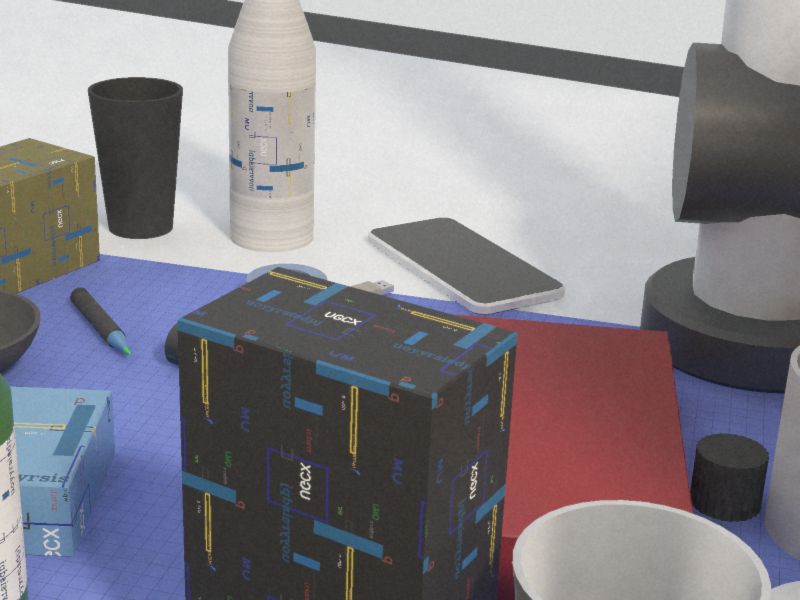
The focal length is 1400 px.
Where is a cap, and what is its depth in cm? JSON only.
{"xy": [729, 477], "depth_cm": 67.4}
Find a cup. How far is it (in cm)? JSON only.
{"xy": [137, 152], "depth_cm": 96.7}
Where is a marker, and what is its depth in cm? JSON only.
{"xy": [99, 319], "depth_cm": 84.5}
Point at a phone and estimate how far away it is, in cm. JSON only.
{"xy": [466, 265], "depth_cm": 95.3}
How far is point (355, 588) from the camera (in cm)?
48.1
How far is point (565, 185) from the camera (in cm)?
114.4
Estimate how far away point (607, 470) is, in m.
0.655
